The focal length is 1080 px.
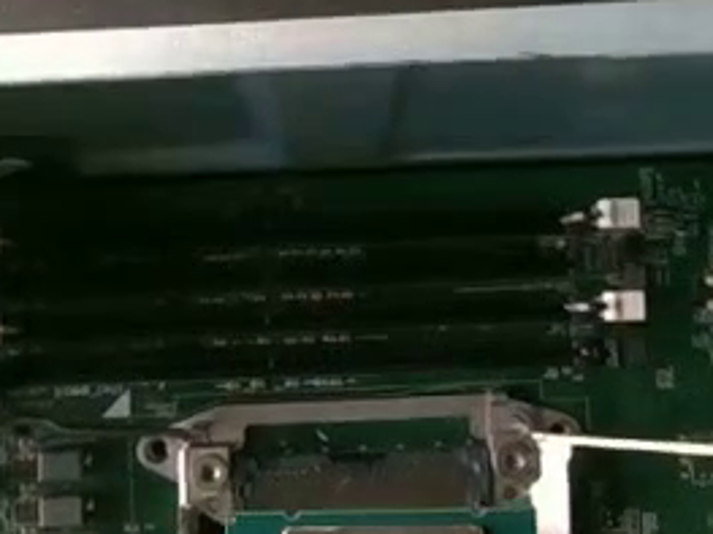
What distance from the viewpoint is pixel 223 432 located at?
25.0 cm

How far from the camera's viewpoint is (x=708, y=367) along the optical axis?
0.837ft

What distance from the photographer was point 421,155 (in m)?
0.248

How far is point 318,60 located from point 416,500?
0.162 m

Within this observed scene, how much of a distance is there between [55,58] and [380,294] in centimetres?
15.3

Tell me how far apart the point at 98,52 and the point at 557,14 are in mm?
46

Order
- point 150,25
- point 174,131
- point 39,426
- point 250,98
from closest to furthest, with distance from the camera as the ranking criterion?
point 150,25
point 250,98
point 174,131
point 39,426

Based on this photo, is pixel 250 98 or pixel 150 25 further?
pixel 250 98

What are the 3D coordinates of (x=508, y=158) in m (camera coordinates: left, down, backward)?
(-0.035, -0.025, -0.251)

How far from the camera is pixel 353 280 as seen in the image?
0.827ft

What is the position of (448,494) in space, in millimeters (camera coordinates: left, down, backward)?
(-21, 52, -249)

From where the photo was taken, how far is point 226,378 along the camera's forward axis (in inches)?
9.90

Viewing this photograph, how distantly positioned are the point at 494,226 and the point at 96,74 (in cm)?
15.9

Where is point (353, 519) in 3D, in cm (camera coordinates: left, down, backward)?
(0.0, 3.6, -15.3)

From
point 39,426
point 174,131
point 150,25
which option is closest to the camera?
point 150,25

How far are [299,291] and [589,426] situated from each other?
0.075m

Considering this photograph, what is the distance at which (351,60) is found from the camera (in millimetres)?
106

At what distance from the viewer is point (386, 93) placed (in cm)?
17.7

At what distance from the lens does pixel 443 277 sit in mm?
252

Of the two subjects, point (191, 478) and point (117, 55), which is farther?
point (191, 478)

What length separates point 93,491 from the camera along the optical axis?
250mm

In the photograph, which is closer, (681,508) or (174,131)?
(174,131)

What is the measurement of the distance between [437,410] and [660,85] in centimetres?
9.9
